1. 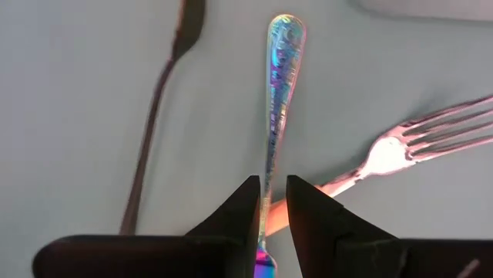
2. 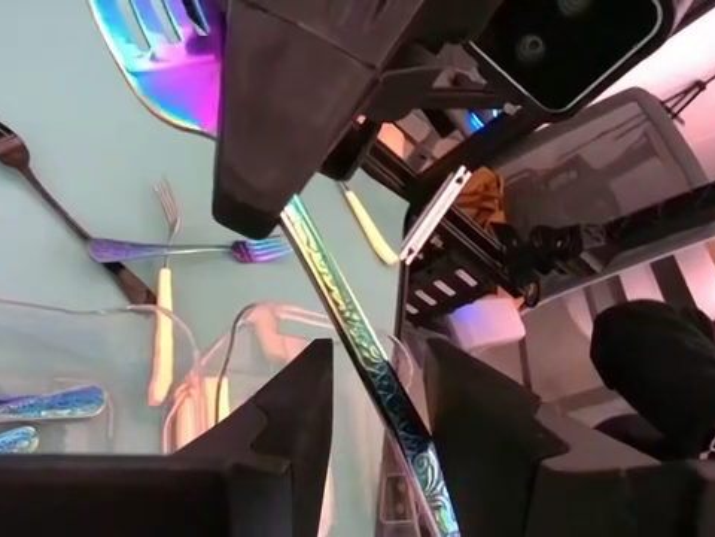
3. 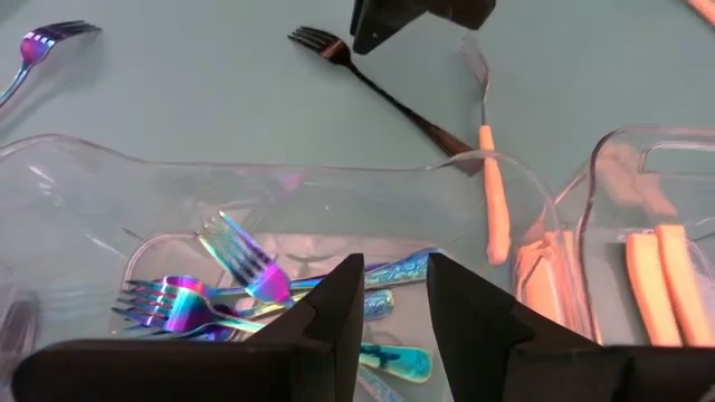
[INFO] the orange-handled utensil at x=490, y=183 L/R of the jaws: right
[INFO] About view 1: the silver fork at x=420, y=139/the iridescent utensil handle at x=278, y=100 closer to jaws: iridescent utensil handle
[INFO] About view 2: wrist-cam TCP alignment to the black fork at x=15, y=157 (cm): left by 24.9 / up by 1.5
